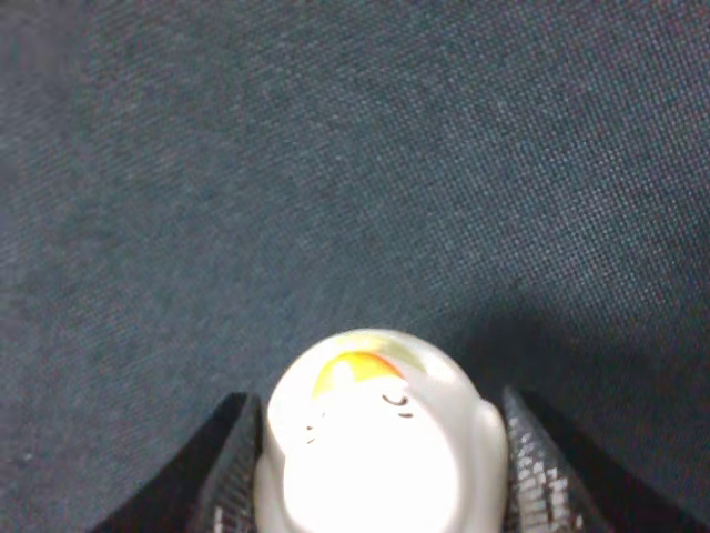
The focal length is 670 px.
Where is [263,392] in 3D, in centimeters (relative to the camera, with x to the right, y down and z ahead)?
(-3.2, 4.2, 22.8)

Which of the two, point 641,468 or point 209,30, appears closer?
point 209,30

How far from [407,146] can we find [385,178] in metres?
0.012

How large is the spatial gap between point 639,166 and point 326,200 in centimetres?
9.7

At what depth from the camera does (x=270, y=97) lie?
0.201 meters

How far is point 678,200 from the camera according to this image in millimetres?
213

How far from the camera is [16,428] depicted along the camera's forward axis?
23.0 cm

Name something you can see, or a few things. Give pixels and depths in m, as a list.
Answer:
- lid [376,439]: 0.097 m

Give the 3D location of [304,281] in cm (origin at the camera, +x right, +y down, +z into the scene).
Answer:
(-1.7, 0.4, 21.8)

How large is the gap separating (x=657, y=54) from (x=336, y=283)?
11.8 centimetres

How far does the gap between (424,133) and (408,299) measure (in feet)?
0.174

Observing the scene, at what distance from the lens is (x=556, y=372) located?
229mm

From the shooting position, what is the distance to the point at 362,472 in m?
0.095

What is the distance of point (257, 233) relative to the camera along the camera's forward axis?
0.213 m

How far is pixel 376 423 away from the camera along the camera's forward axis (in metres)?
0.098

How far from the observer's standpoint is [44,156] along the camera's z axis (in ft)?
0.670

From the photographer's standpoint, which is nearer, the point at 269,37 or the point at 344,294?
the point at 269,37

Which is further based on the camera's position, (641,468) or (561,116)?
(641,468)
